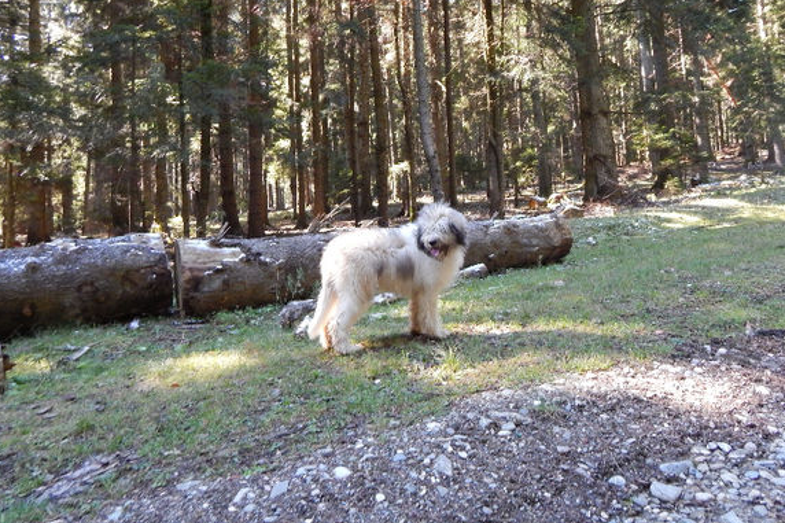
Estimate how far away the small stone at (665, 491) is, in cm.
291.2
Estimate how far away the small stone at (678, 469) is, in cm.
311.9
